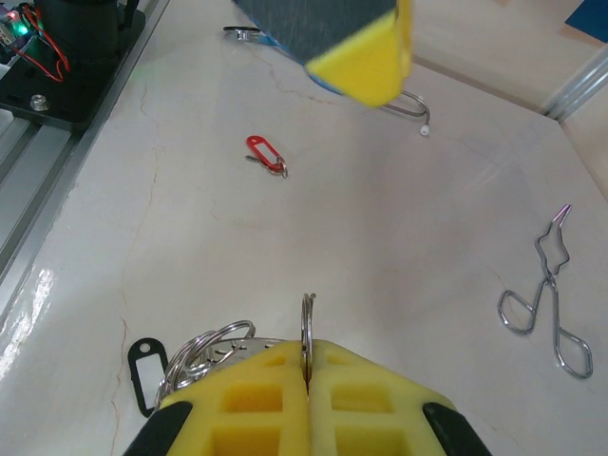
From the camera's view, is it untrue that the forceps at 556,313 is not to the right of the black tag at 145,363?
Yes.
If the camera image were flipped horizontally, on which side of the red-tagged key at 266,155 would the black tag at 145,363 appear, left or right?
Right.
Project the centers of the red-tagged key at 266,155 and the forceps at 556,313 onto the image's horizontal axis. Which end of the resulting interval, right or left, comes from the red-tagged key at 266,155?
Left.
